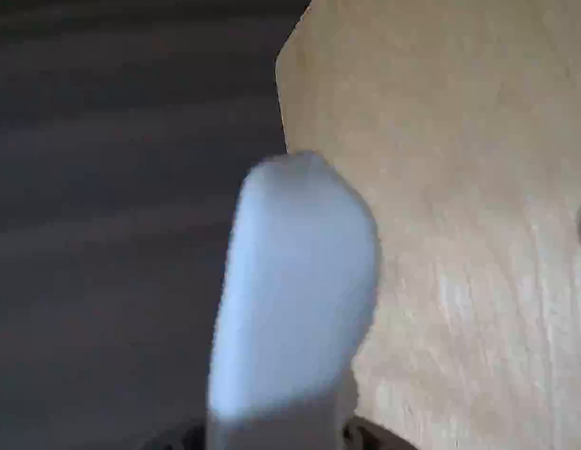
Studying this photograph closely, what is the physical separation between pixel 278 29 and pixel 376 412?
3.063 feet

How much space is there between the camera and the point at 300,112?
1.306ft

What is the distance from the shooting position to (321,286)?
76 mm

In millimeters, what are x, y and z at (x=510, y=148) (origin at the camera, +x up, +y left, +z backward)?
(30, -84, -175)

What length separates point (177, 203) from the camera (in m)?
1.013

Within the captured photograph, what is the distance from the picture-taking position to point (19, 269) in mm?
931

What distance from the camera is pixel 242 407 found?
0.241ft

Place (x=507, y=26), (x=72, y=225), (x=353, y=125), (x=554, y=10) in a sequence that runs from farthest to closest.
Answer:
(x=72, y=225)
(x=353, y=125)
(x=507, y=26)
(x=554, y=10)

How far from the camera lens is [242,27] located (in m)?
1.036

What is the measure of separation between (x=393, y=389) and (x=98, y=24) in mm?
976

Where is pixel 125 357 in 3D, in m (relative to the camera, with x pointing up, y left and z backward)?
(-0.293, 0.372, -0.994)

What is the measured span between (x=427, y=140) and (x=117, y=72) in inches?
35.63

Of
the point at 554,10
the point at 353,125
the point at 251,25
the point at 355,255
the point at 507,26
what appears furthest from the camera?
the point at 251,25

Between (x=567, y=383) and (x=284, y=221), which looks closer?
(x=284, y=221)

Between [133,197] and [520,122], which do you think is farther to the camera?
[133,197]

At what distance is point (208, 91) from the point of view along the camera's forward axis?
102.1 centimetres

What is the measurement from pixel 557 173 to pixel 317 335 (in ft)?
0.405

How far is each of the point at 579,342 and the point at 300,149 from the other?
29.4 centimetres

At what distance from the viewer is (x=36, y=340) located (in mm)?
944

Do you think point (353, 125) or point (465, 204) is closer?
point (465, 204)

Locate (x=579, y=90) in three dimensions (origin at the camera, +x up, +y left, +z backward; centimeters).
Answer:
(4.4, -9.2, -14.1)

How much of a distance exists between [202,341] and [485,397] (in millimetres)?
901

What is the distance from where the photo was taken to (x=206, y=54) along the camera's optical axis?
3.338 ft
